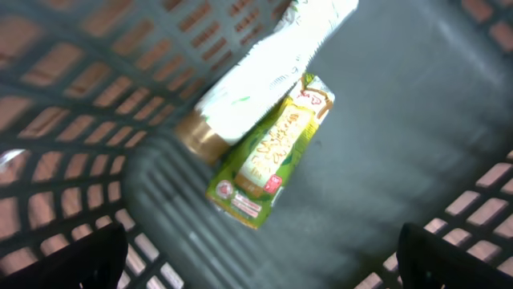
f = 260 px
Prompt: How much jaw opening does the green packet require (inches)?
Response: approx. 1.9 inches

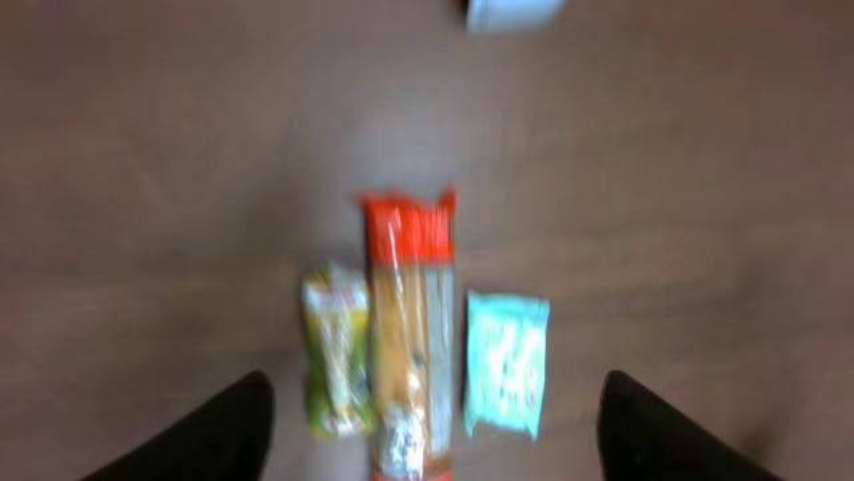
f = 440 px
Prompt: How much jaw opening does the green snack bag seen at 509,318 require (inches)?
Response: approx. 2.8 inches

